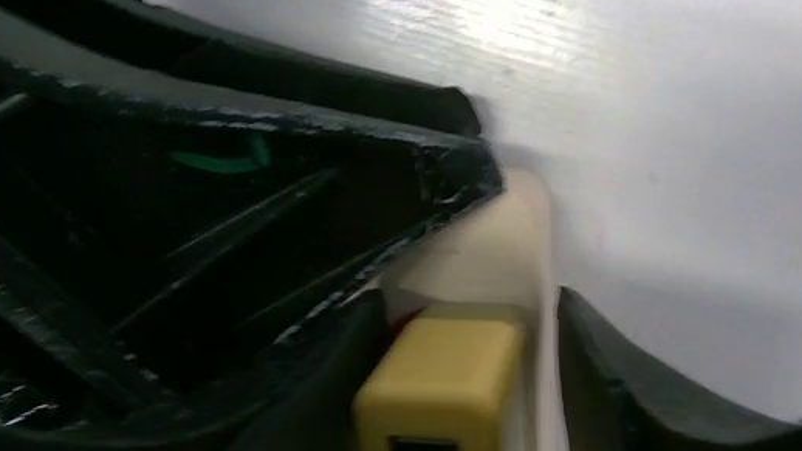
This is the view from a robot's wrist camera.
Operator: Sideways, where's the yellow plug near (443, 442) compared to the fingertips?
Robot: left 3 mm
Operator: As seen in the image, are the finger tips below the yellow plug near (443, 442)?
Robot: no
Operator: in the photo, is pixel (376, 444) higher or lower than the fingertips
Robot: lower
